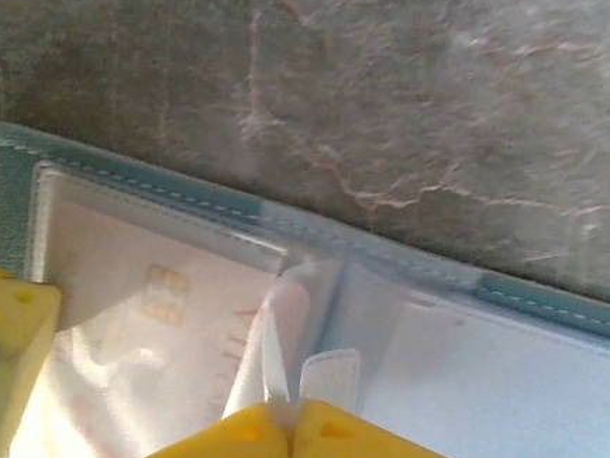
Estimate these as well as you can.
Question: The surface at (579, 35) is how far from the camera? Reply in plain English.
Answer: Roughly 88 millimetres.

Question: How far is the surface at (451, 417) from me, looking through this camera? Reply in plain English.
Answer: Roughly 114 millimetres from the viewpoint.

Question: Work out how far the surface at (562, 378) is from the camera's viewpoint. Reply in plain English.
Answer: Around 109 millimetres.

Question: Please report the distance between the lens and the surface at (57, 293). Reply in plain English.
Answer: Estimated at 112 millimetres.

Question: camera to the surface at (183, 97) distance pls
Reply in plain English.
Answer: Approximately 101 millimetres.

